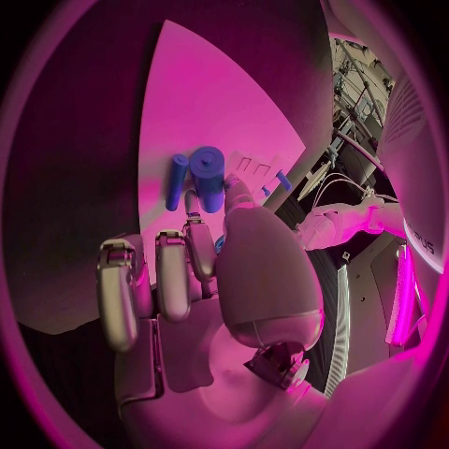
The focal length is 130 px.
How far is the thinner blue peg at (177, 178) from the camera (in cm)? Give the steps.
Physical size ~ 4.9 cm
Edges: (172, 211), (181, 155)
Apparent size = sqrt((181 - 172)**2 + (211 - 155)**2) = 57 px
Depth = focal length * physical size / apparent size = 130 * 4.9 / 57 = 11.2 cm
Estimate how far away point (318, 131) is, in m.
0.273
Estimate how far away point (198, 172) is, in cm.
11.3
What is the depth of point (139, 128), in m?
0.070
